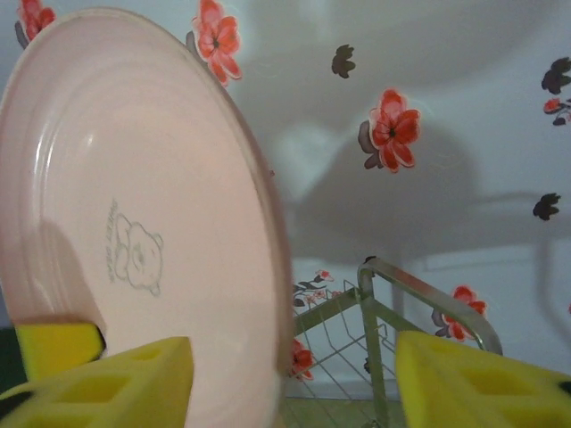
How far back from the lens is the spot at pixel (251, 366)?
About 11.9cm.

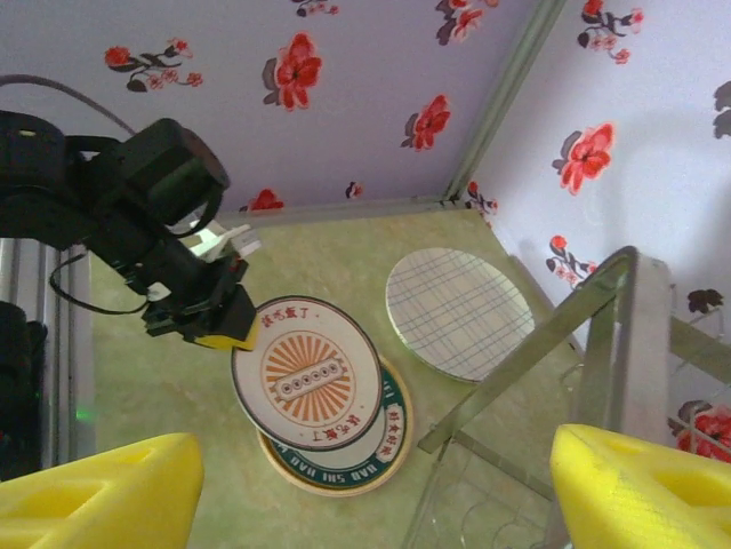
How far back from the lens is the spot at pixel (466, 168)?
About 91.1cm.

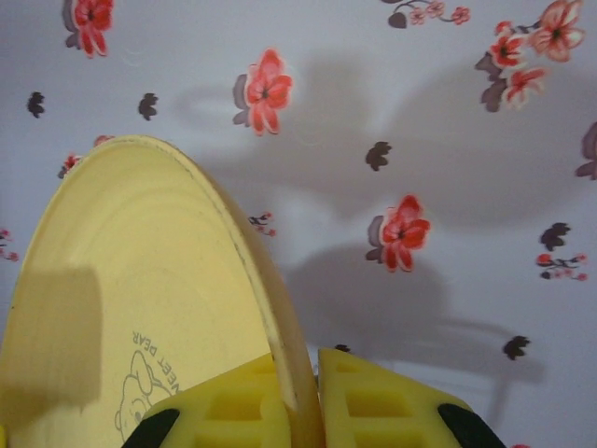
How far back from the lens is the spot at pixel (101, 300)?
About 17.0cm.

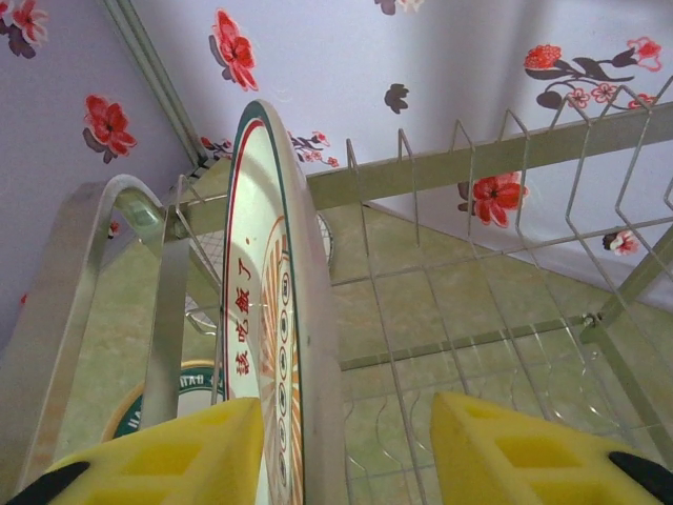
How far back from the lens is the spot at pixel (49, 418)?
About 12.0cm.

